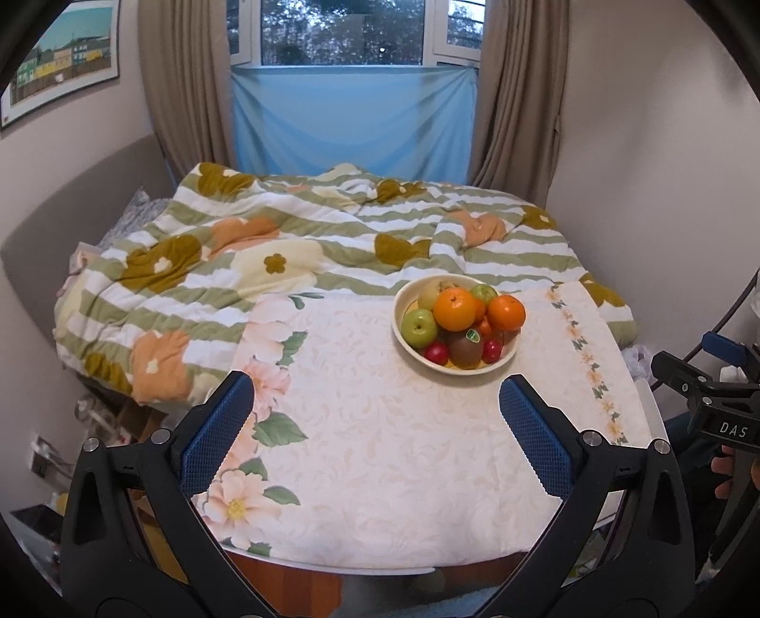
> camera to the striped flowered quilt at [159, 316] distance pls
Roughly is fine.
The distance between the lens and the striped flowered quilt at [159, 316] is 67 centimetres.
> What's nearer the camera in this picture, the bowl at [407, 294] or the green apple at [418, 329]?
Comparing the bowl at [407, 294] with the green apple at [418, 329], the nearer to the camera is the green apple.
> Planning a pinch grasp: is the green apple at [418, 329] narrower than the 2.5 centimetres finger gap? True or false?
False
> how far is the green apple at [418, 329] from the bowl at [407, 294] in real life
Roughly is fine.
A string stretched from the bowl at [407, 294] to the green apple at [418, 329] would measure 10 centimetres.
